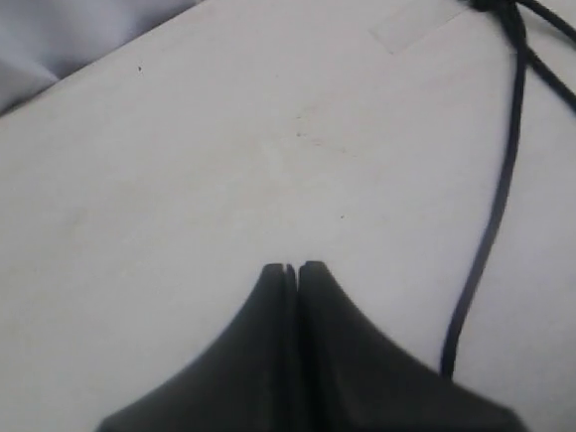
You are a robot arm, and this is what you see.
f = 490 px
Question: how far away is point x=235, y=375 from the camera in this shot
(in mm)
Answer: Around 70 millimeters.

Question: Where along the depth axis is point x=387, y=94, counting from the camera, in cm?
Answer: Around 35.1 centimeters.

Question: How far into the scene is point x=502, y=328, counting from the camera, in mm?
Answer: Around 294 millimeters.

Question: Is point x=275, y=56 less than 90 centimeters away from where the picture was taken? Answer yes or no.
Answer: Yes.

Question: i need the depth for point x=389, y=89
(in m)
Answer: Around 0.352 meters.

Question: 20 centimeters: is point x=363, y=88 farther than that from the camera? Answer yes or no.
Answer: Yes.

